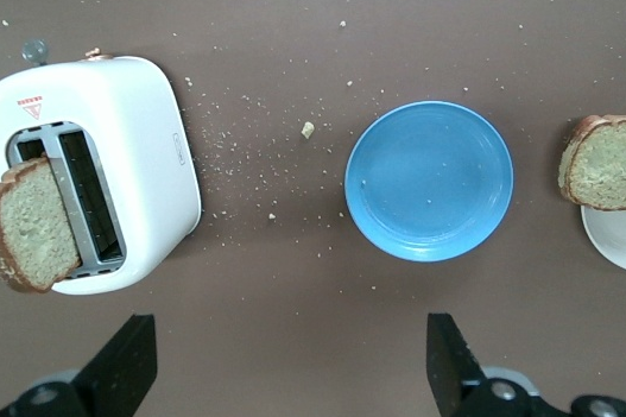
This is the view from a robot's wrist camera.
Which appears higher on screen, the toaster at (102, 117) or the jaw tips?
the toaster at (102, 117)
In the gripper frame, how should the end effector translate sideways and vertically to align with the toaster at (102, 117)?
left 18.6 cm, then up 6.9 cm
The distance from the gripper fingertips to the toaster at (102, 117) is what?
32.0 cm
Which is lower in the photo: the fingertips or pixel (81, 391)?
pixel (81, 391)
